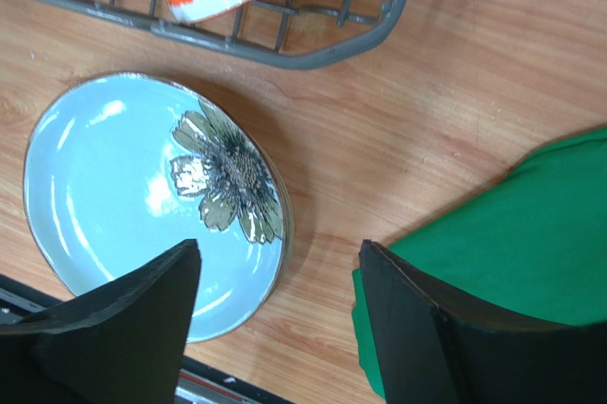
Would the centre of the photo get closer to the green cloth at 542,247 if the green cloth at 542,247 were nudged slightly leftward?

Yes

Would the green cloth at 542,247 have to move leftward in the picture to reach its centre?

Yes

